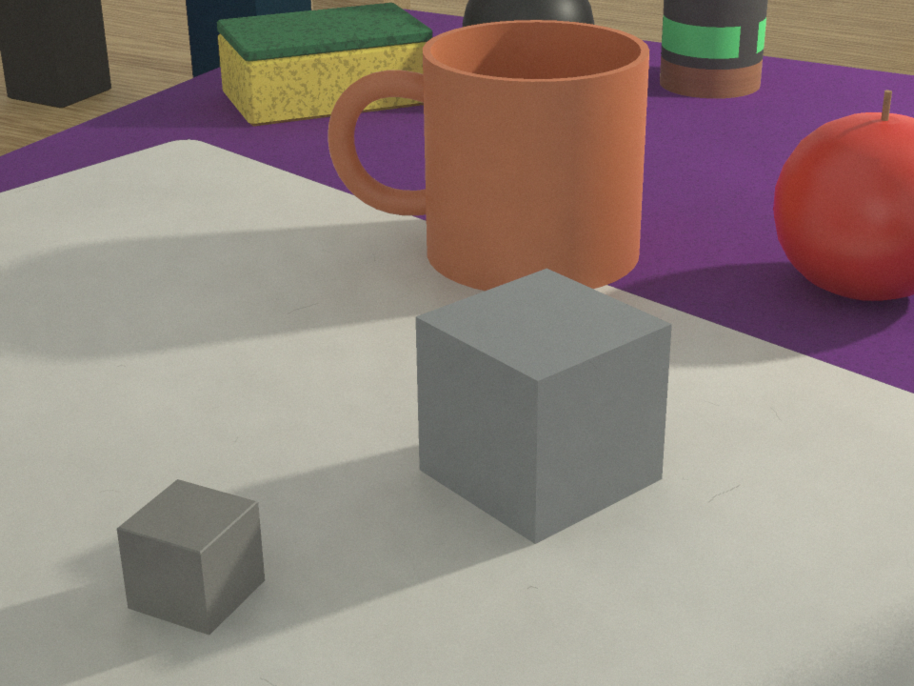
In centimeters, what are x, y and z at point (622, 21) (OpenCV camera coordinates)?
(41.6, -80.8, 363.2)

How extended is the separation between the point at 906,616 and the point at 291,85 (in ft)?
1.43

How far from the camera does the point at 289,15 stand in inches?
29.06

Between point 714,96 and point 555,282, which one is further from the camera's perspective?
point 714,96

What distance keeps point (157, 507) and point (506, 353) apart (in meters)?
0.10

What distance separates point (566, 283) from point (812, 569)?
4.14 inches

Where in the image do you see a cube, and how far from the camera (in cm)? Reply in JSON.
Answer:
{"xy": [191, 555], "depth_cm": 34.2}

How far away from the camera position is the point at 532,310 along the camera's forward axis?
39.9 cm

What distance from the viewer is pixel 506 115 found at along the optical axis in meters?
0.49

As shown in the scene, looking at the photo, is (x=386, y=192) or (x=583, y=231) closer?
(x=583, y=231)

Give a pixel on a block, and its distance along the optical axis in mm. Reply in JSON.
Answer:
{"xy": [542, 400], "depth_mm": 366}

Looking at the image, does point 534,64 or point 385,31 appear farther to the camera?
point 385,31

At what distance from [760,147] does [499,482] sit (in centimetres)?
33.1

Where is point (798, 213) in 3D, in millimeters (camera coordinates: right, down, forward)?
(117, -44, 496)

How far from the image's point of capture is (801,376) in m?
0.47

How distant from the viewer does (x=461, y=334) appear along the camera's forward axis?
386 millimetres

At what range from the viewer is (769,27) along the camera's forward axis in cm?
356.8

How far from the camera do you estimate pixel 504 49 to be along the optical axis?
561 millimetres

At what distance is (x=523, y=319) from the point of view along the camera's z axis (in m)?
0.39
